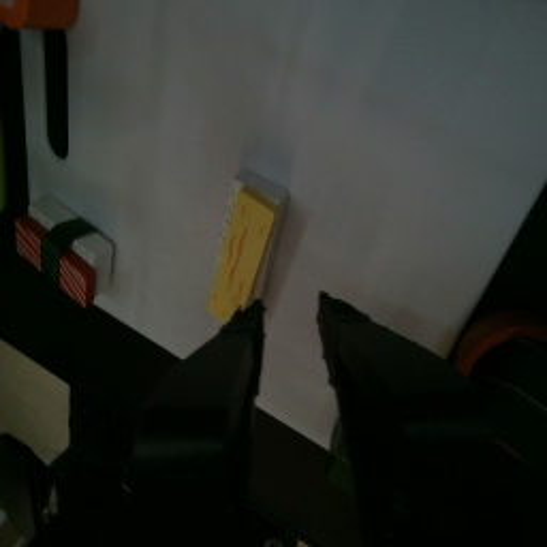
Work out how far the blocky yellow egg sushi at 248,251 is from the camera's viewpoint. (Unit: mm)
I'd say 226 millimetres.
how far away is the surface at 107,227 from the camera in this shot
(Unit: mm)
299 millimetres.
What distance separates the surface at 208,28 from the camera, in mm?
224 millimetres from the camera.
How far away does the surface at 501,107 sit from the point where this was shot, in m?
0.19 metres, roughly.
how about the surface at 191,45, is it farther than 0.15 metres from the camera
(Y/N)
Y
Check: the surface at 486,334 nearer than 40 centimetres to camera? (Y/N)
Y
